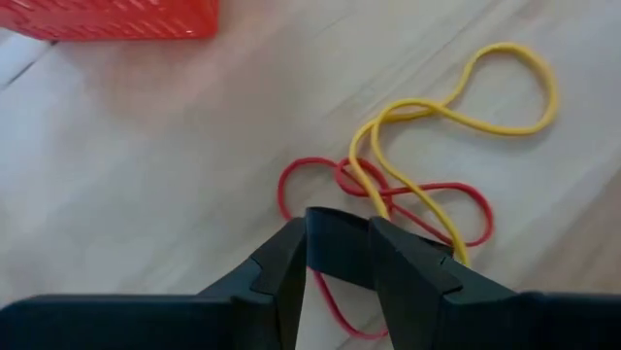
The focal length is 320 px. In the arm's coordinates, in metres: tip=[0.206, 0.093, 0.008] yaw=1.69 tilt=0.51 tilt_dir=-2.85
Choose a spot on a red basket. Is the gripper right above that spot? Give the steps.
Red basket: at (50, 19)
Spot straight below the gripper: (341, 232)
Gap right in the image: about -0.118 m
Gap up in the image: about 0.087 m
Image right, in the arm's axes = (cos(yaw), sin(yaw)) = (cos(1.69), sin(1.69)) = (-0.119, 0.993)
Image up, in the arm's axes = (-sin(yaw), cos(yaw)) = (-0.993, -0.119)
Move = gap right * image right + gap up * image up = -0.118 * (-0.119, 0.993) + 0.087 * (-0.993, -0.119) = (-0.072, -0.128) m
Goal = tip + move = (0.206, 0.093) + (-0.072, -0.128) = (0.134, -0.035) m
Distance to move = sqrt((-0.072)^2 + (-0.128)^2) = 0.147 m
Lined up (within 0.02 m)? 0.147 >= 0.02, so no
